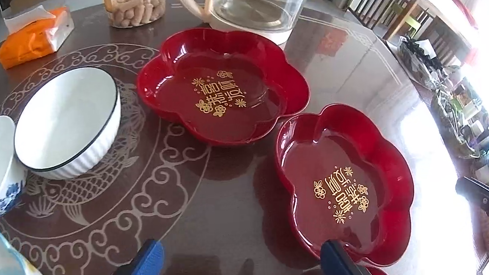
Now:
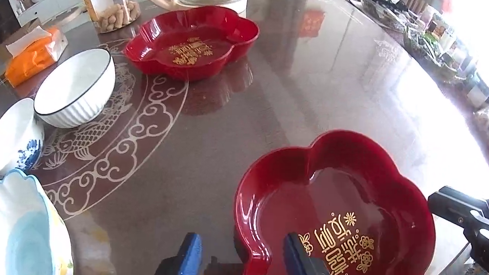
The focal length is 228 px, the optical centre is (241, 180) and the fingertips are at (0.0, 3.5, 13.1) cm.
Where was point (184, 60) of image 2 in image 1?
[209, 107]
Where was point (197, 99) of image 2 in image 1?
[220, 176]
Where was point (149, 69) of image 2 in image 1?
[165, 116]
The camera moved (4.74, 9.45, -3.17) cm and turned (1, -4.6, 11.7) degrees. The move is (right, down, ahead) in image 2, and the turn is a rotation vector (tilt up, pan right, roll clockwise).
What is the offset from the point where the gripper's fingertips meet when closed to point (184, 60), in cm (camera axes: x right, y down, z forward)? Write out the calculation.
Match in image 1: (209, 107)
Lens distortion: too large to triangulate
Depth by eye ≈ 27.1 cm
Right of the camera ≈ -7.8 cm
Down from the camera ≈ -16.3 cm
Offset = (right, down, depth) - fingertips = (-7.8, -16.3, 27.1) - (0.0, 3.5, 13.1) = (-7.8, -19.8, 14.0) cm
Would closing now pinch that exact spot? no
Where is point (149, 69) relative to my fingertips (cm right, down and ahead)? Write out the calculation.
Match in image 1: (165, 116)
Lens distortion: too large to triangulate
Depth by eye ≈ 24.2 cm
Right of the camera ≈ -11.4 cm
Down from the camera ≈ -13.8 cm
Offset = (right, down, depth) - fingertips = (-11.4, -13.8, 24.2) - (0.0, 3.5, 13.1) = (-11.4, -17.3, 11.1) cm
Would closing now pinch that exact spot? no
